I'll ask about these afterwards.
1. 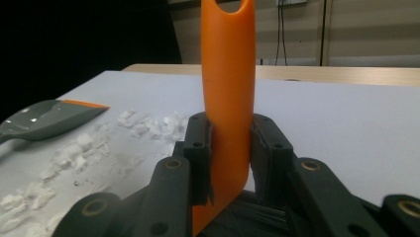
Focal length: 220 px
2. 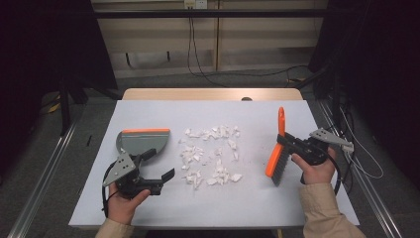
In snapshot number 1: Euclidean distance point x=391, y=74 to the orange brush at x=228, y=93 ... 400 mm
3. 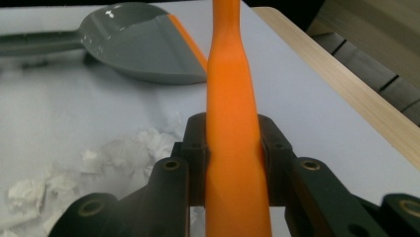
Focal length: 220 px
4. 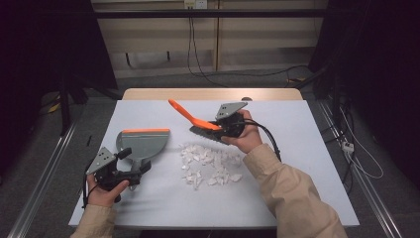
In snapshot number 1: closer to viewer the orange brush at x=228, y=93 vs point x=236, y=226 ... the orange brush at x=228, y=93
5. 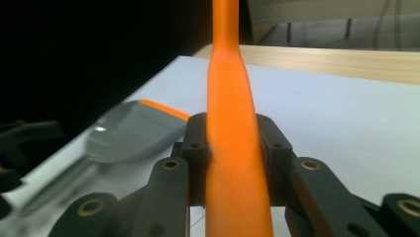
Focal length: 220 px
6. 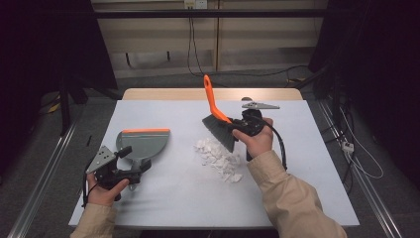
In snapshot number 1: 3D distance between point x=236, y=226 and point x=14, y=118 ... 495 mm
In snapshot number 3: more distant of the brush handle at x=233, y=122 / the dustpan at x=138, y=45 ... the dustpan
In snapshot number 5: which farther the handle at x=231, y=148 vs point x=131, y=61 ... point x=131, y=61
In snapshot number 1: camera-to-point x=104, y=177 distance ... 275 mm
